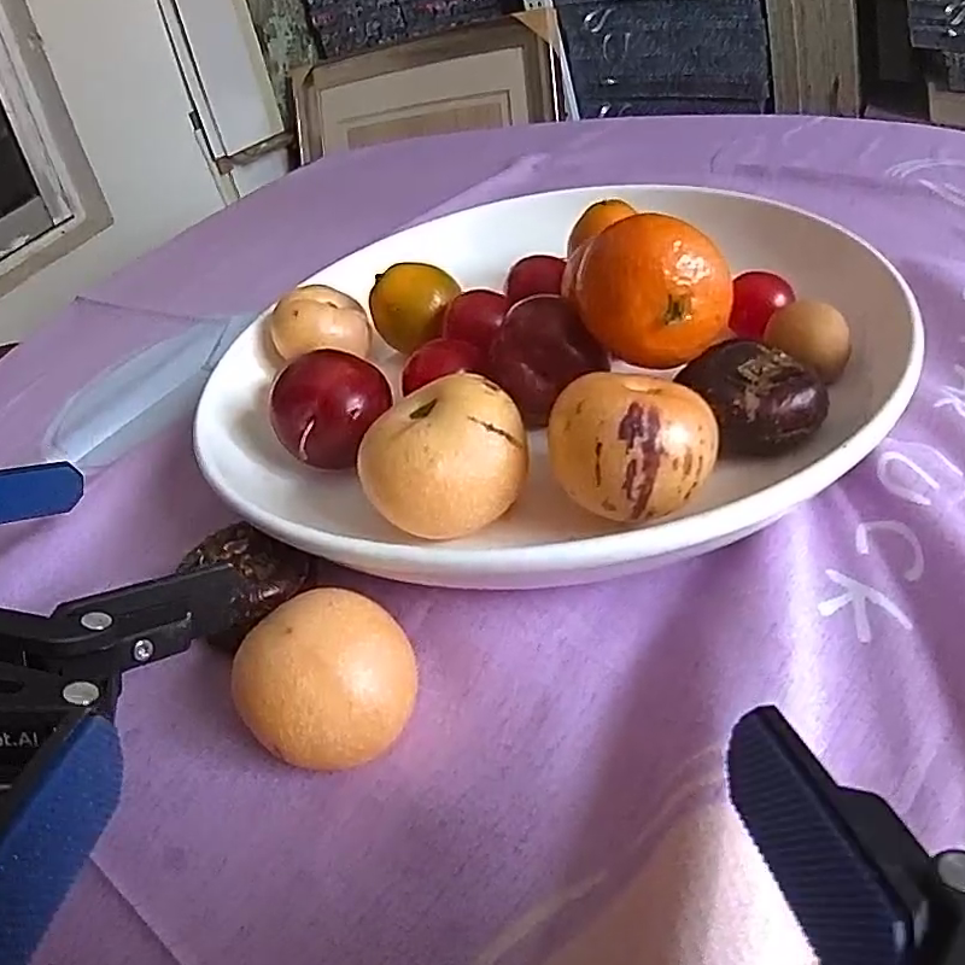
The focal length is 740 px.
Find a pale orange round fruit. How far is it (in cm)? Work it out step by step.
Pixel: (325, 674)
Endpoints: (258, 742), (398, 623)
Apparent span = √((398 - 258)² + (742 - 623)²) = 184 px
Physical span ≈ 4.4 cm
Depth = focal length · physical span / apparent span = 740 · 4.4 / 184 = 17.7 cm
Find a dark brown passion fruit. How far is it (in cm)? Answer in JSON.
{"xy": [265, 578], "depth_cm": 20.7}
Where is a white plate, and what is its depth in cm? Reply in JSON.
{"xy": [806, 471], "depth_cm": 15.2}
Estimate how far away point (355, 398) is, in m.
0.238
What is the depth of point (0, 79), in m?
1.139
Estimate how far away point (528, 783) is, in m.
0.159
